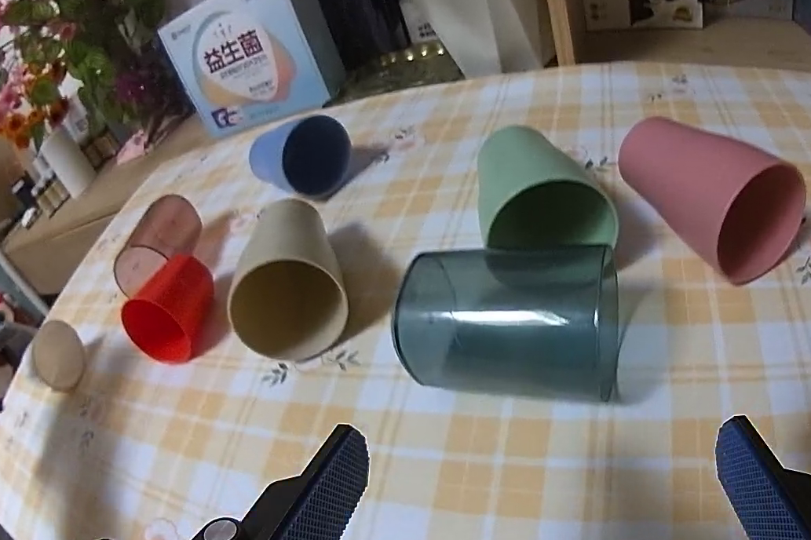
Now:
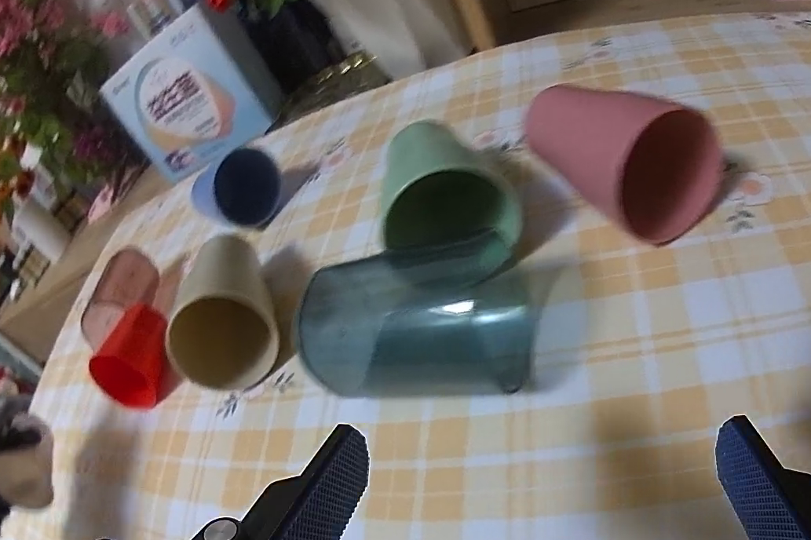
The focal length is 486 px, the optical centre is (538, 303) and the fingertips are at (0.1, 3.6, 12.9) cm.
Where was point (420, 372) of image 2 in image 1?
[508, 370]
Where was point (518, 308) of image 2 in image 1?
[608, 322]
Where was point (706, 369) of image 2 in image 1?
[774, 402]
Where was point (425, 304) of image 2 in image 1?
[520, 306]
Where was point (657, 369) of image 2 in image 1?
[731, 396]
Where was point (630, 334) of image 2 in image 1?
[709, 362]
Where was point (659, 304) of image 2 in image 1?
[735, 338]
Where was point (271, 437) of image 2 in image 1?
[326, 413]
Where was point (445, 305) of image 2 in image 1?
[540, 310]
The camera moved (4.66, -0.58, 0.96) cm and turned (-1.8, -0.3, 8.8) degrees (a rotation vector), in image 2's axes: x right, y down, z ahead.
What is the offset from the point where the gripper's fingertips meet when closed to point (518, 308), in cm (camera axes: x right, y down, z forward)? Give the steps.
Same point in image 1: (608, 322)
Lens distortion: small
Without the rotation = (608, 322) rotated by (1.8, 0.3, -8.8) degrees = (611, 296)
Disparity in x = 611 - 518 = 93 px
Pixels from centre = 611 - 538 = 73 px
Depth = (focal length * move right - pixels from centre * move ahead) / disparity = (486 * 4.66 - 73 * 0.96) / 93 = (2264.76 - 70.08) / 93 = 2194.68 / 93 = 23.6 cm
Right of the camera = (x - centre x) * depth / focal length = (518 - 538) * 23.6 / 486 = -1.0 cm
Down from the camera = (y - centre y) * depth / focal length = (308 - 303) * 23.6 / 486 = 0.2 cm
From the fingertips = (right, down, depth) - fingertips = (-1.0, 0.2, 23.6) - (0.1, 3.6, 12.9) = (-1.1, -3.4, 10.7) cm
Between the fingers? no
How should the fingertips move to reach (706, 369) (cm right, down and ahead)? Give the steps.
Same point in image 1: (774, 402)
Lens distortion: too large to triangulate
Estimated depth ~ 20.0 cm
Right of the camera ~ 7.3 cm
Down from the camera ~ 2.8 cm
From the fingertips = (right, down, depth) - fingertips = (7.3, 2.8, 20.0) - (0.1, 3.6, 12.9) = (7.2, -0.8, 7.1) cm
Between the fingers? no
